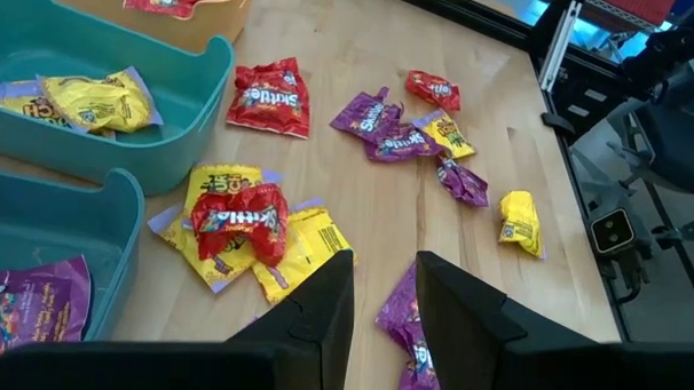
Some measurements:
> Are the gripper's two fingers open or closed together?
Open, with a gap between them
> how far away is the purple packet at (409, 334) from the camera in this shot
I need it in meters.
Looks like 0.285 meters.
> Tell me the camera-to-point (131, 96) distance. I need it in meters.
It's about 0.325 meters away.
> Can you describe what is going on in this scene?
Red, purple and yellow candy packets are scattered across a light wooden table, with two teal bins on the left holding some more packets. Black gripper fingers reach in from the bottom of the view. Off the table's edge on the right, some dark equipment can be seen.
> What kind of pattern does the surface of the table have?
It has a light wood grain pattern made up of joined strips.
